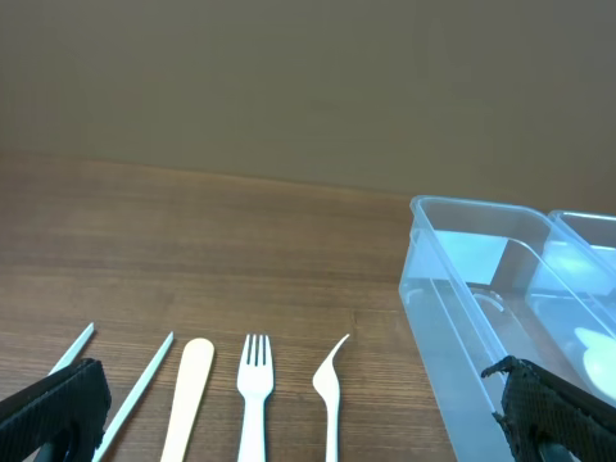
[request] Does the white fork at pixel (257, 354) lie on the left-hand or right-hand side of the gripper?
[reply] left
[request] Tell me whether the jaws would still fall short of the white fork at pixel (257, 354) once pushed 10cm along their axis.
[reply] Yes
